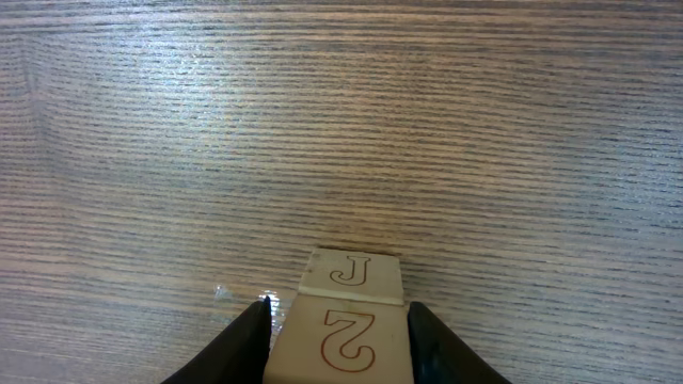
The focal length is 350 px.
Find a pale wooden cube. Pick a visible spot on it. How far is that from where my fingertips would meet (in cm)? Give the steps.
Where the fingertips would meet: at (337, 318), depth: about 9.5 cm
Pale wooden cube: at (343, 345), depth: about 7.7 cm
Ahead = object depth - fingertip depth = 7.7 - 9.5 = -1.8 cm
Right of the fingertips: about 0.1 cm
Down from the fingertips: about -0.1 cm
Total distance = sqrt(ahead^2 + right^2 + down^2) = sqrt((-1.8)^2 + 0.1^2 + (-0.1)^2) = 1.8 cm
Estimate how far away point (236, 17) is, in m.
0.110
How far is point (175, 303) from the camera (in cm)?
14.0
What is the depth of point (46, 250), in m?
0.141
